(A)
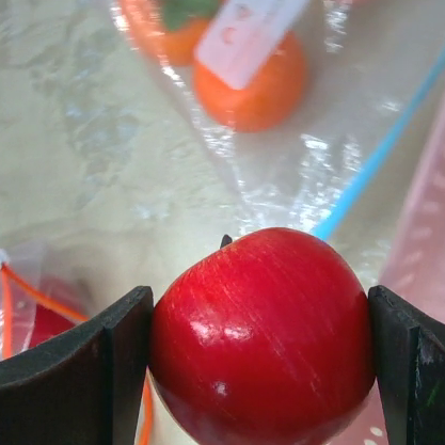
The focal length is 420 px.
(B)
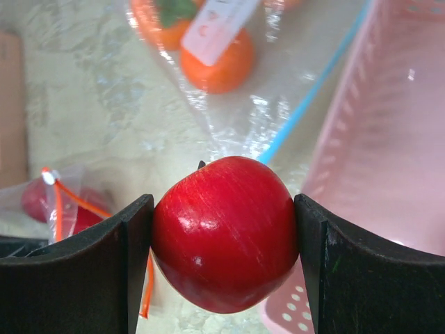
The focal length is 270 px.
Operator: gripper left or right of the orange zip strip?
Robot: right
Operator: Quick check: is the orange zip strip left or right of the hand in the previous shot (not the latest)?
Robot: left
